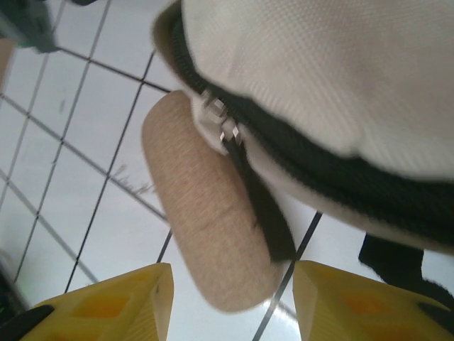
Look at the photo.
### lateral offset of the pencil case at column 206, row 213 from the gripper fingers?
1.5 cm to the left

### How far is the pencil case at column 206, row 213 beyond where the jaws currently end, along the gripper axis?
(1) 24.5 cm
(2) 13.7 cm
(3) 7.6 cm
3

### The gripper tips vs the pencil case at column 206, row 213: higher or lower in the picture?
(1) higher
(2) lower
2

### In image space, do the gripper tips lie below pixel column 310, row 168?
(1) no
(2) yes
2

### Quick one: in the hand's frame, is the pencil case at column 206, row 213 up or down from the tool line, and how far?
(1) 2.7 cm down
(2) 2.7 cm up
1

